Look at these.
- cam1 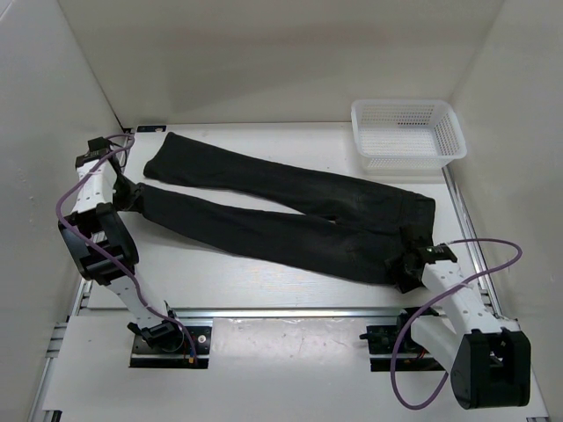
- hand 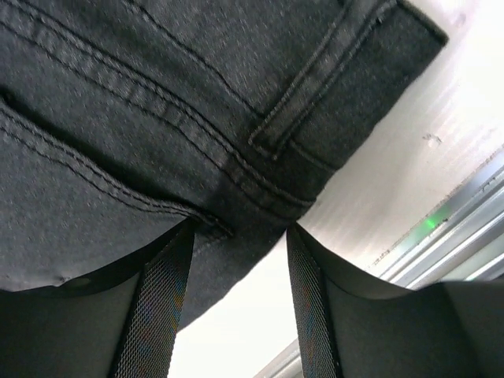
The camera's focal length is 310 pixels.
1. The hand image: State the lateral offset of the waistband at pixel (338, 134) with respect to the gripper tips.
Right: 3.7 cm.
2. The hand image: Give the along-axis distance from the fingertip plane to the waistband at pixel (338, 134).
0.6 cm.
